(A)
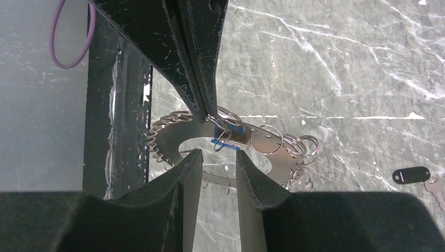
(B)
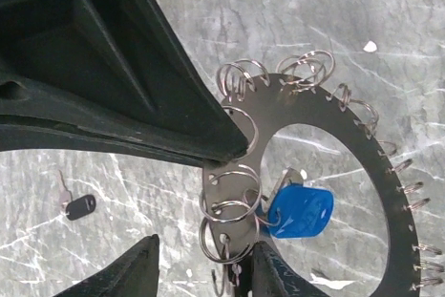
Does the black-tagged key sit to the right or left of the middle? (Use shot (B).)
left
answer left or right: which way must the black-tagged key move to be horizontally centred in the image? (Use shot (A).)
left
